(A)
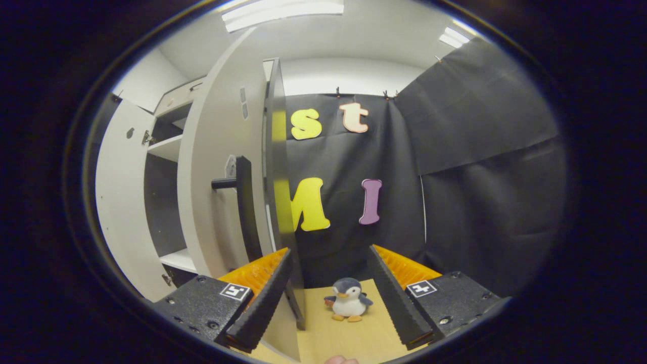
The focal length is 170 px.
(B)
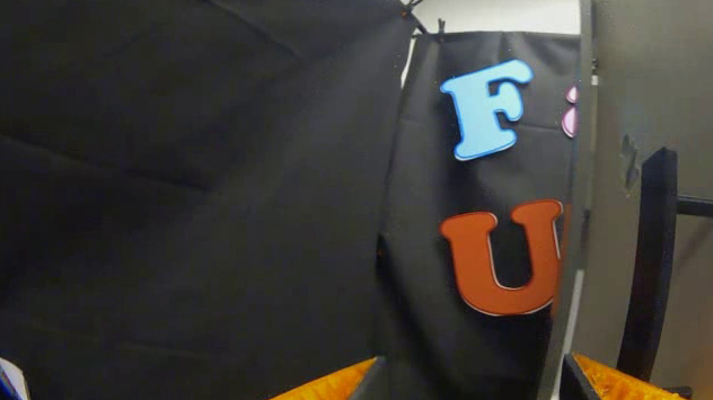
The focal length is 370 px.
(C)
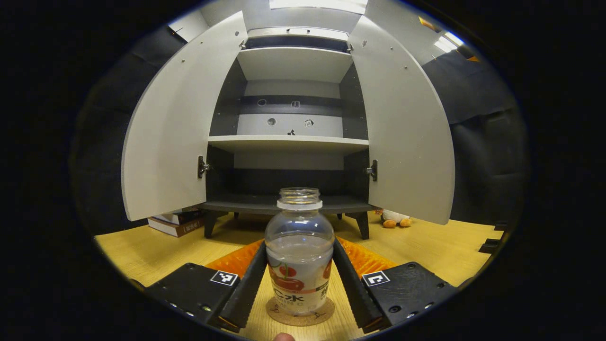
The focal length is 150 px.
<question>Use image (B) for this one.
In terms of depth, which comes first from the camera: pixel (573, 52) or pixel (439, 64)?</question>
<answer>Pixel (573, 52)</answer>
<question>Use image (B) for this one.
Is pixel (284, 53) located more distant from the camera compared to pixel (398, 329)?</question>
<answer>No</answer>
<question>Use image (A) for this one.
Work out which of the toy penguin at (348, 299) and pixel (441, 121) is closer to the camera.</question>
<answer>The toy penguin at (348, 299)</answer>
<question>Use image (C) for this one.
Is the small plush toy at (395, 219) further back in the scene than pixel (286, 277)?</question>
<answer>Yes</answer>
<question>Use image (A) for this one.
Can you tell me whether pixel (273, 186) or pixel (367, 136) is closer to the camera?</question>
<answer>Pixel (273, 186)</answer>
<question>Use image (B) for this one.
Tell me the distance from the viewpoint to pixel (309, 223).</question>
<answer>About 76.6 cm</answer>
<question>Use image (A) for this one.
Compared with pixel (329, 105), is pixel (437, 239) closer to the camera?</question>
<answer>Yes</answer>
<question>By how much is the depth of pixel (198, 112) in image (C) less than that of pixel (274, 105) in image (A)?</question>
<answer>9.8 cm</answer>
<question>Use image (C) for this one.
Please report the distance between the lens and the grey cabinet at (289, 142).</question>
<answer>About 38.2 cm</answer>
